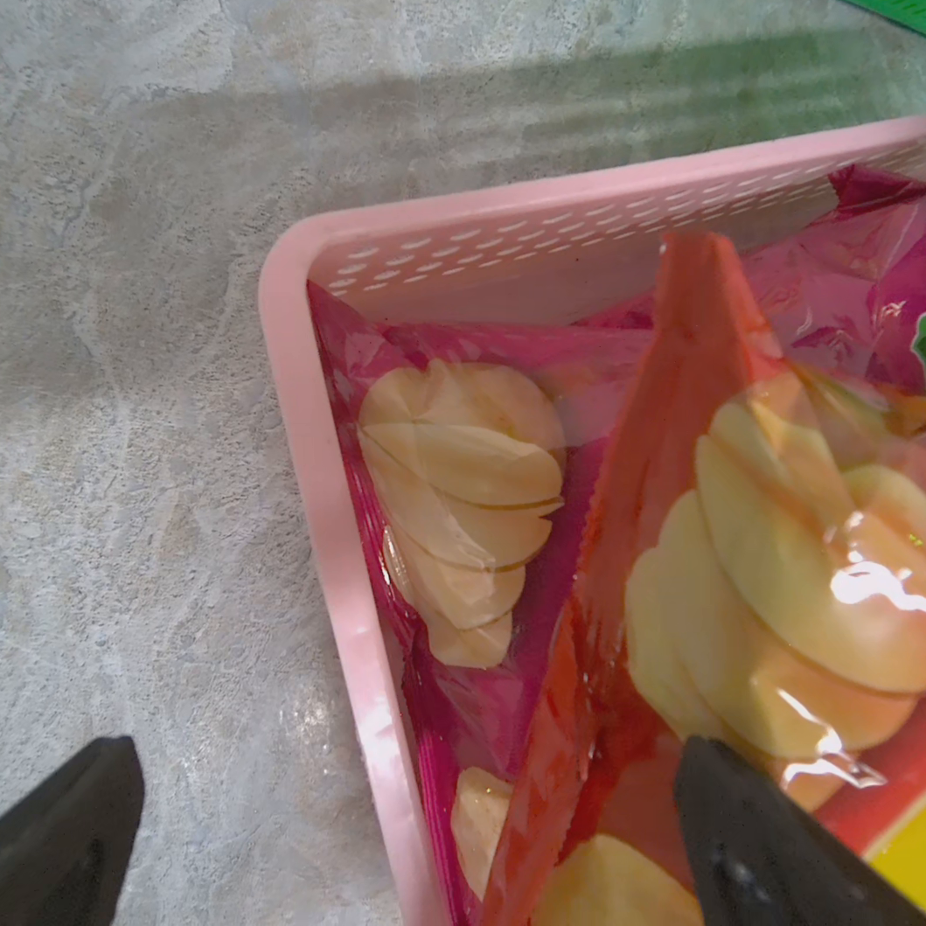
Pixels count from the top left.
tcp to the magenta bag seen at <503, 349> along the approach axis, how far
It's 3.2 inches.

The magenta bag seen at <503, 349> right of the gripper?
yes

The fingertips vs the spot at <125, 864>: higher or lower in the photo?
In the photo, the fingertips appear higher than the spot at <125, 864>.

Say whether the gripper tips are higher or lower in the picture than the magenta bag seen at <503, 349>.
In the picture, the gripper tips appear lower than the magenta bag seen at <503, 349>.

